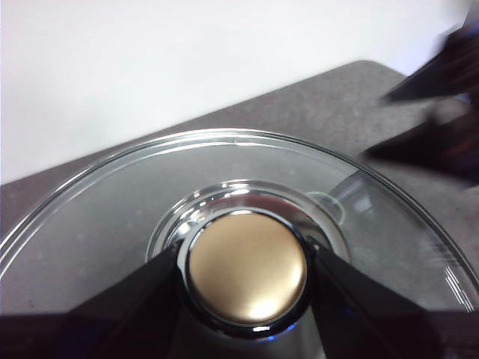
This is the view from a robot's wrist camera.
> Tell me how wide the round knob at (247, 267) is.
The round knob at (247, 267): about 3.6 centimetres.
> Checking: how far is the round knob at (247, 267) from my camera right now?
It's roughly 10.4 centimetres from the lens.
